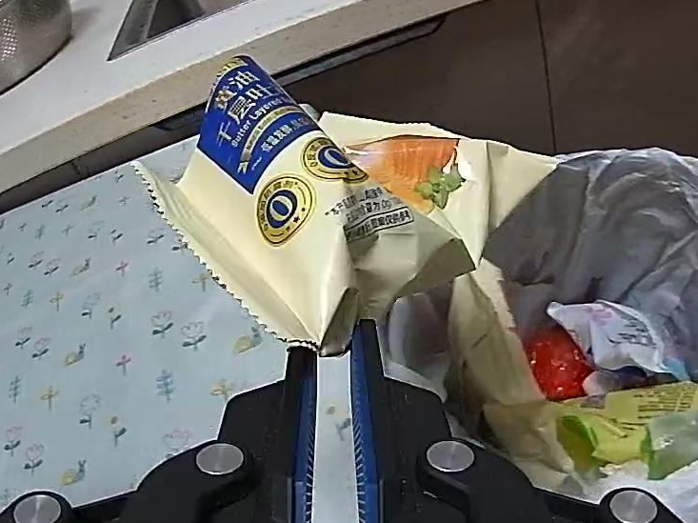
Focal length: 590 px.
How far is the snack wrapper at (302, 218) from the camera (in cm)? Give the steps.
Physical span ≈ 3.8 cm
Opposite edges: (234, 296), (353, 161)
Span in the image = √((353 - 234)² + (296 - 161)²) = 180 px
Distance = focal length × physical span / span in the image = 590 × 3.8 / 180 = 12.5 cm
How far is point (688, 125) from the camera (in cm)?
68.5
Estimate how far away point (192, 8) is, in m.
0.932
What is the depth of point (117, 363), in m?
0.352
